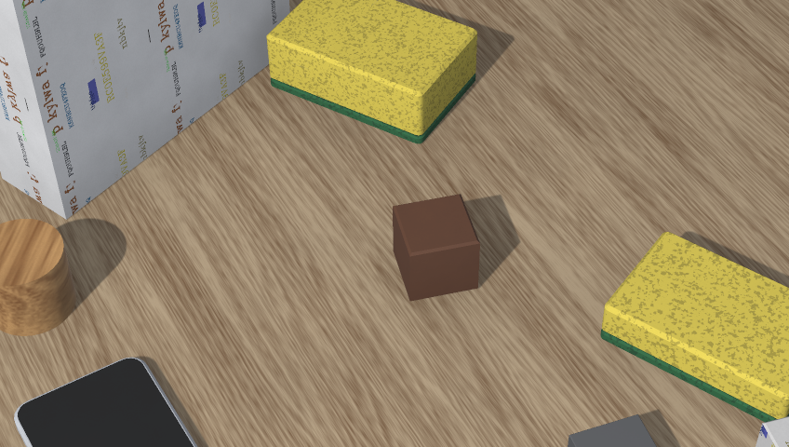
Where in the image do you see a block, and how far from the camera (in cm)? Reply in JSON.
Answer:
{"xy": [435, 247], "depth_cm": 77.6}

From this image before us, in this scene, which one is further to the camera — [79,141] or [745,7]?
[745,7]

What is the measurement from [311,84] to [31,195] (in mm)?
180

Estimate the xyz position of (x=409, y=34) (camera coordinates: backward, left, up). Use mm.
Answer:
(-896, -9, 114)

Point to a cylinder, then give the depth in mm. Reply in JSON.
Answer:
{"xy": [33, 277], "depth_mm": 761}

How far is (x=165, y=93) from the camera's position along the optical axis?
86.7 cm

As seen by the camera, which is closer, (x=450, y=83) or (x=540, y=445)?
(x=540, y=445)

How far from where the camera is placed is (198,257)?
32.49 inches

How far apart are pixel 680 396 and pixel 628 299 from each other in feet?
0.18

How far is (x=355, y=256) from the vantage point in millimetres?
824

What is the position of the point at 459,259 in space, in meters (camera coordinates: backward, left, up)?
(-0.785, -0.034, -0.019)

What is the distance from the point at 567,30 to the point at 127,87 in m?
0.30

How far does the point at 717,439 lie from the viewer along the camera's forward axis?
73.6 centimetres

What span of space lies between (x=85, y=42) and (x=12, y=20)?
52 mm

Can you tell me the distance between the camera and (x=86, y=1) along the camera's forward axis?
30.57 inches

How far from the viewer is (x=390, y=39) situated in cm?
89.3

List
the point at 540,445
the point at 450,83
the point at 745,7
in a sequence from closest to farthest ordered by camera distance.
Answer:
1. the point at 540,445
2. the point at 450,83
3. the point at 745,7

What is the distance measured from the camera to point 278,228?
0.84m

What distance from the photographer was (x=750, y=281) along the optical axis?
30.43 inches
